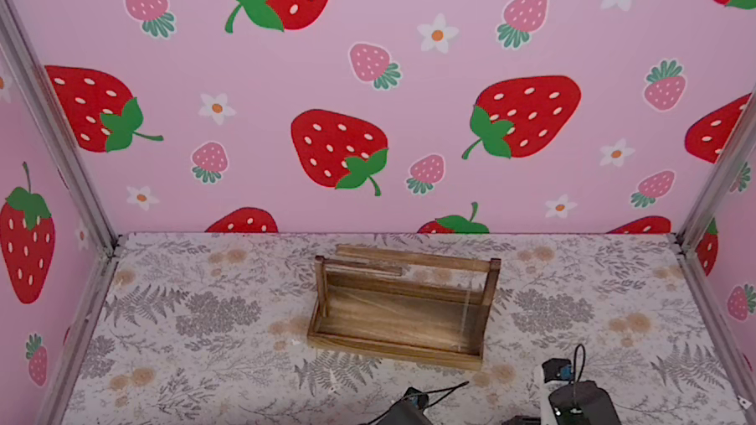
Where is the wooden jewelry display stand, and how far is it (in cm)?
(371, 299), 113.6 cm
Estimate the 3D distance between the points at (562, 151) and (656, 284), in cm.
31.5
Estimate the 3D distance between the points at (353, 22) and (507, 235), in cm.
52.1
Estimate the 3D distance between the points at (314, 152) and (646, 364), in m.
0.697
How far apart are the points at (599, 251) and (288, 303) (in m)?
0.626
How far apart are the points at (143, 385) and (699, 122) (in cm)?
106.6
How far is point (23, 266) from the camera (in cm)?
98.4
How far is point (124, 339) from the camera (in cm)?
108.6
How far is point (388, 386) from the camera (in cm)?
102.5
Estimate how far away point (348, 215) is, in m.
1.234
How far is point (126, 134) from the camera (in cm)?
108.5
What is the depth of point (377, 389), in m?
1.022
